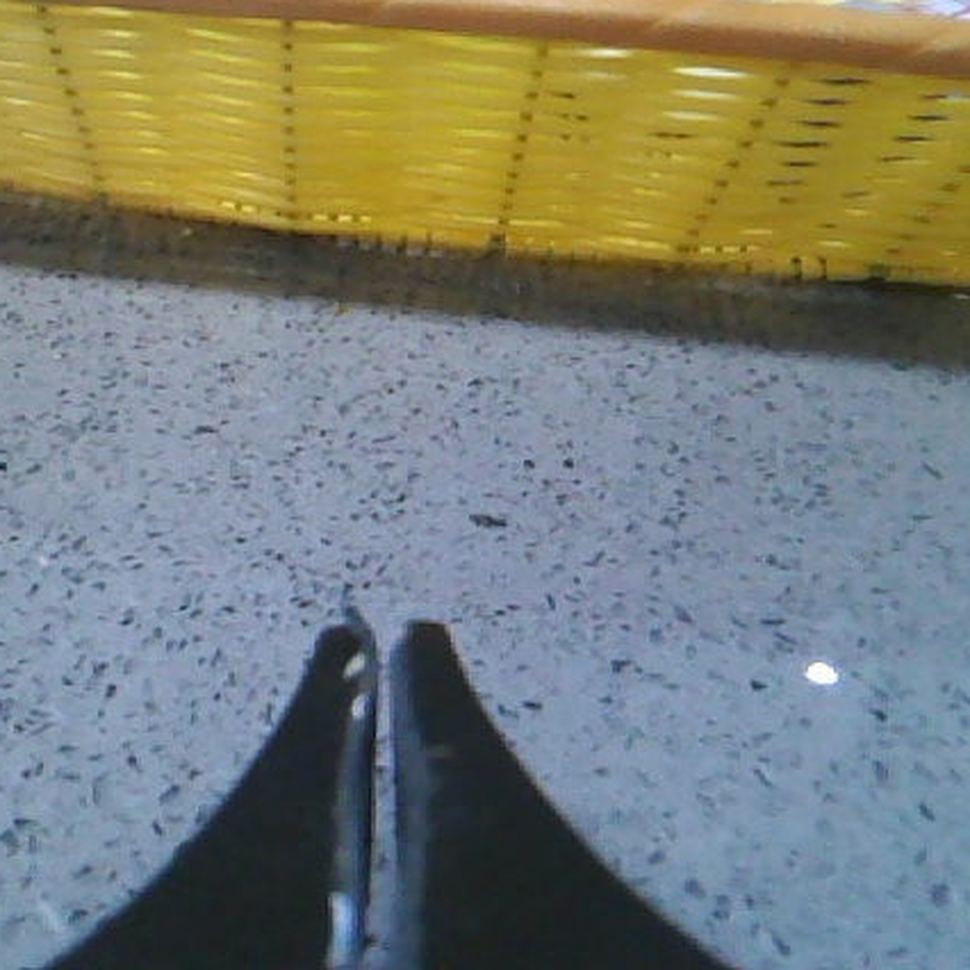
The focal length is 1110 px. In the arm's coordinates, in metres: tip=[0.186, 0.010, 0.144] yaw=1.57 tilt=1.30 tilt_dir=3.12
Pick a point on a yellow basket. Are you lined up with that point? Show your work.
Yellow basket: pixel (395, 130)
Spot straight below the gripper: (375, 904)
Offset right in the picture ≈ 0.006 m
Offset up in the picture ≈ 0.131 m
Picture right, in the arm's axes = (cos(yaw), sin(yaw)) = (cos(1.57), sin(1.57)) = (0.001, 1.000)
Picture up, in the arm's axes = (-sin(yaw), cos(yaw)) = (-1.000, 0.001)
Move = offset right * picture right + offset up * picture up = 0.006 * (0.001, 1.000) + 0.131 * (-1.000, 0.001) = (-0.131, 0.006) m
New position = tip + move = (0.186, 0.010) + (-0.131, 0.006) = (0.055, 0.016) m
Distance to move = sqrt((-0.131)^2 + 0.006^2) = 0.131 m
Lined up (within 0.02 m)? 0.131 >= 0.02, so no
